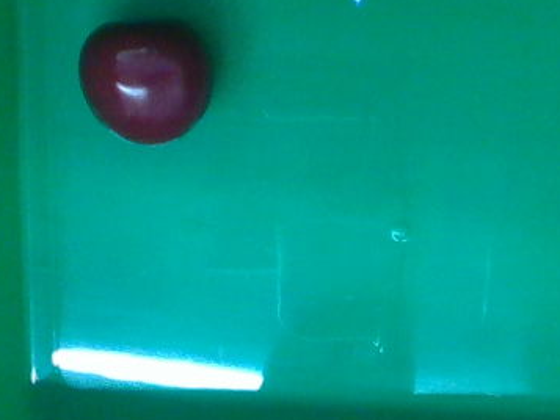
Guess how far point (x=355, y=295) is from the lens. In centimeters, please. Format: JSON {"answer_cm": 44.0}
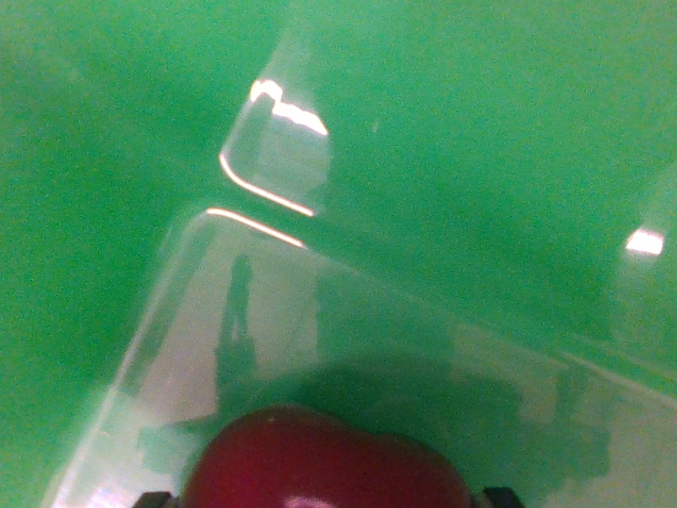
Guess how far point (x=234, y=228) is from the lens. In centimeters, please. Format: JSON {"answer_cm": 15.9}
